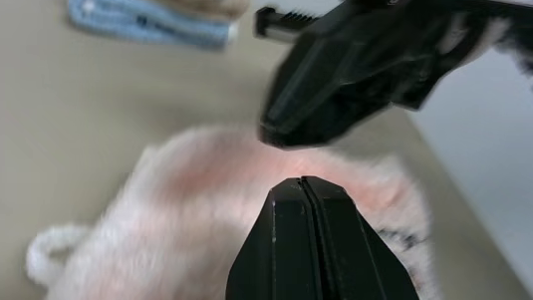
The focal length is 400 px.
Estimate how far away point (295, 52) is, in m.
0.119
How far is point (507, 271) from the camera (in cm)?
23.1
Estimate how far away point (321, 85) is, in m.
0.108
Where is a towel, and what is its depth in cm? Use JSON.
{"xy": [102, 9], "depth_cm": 33.0}
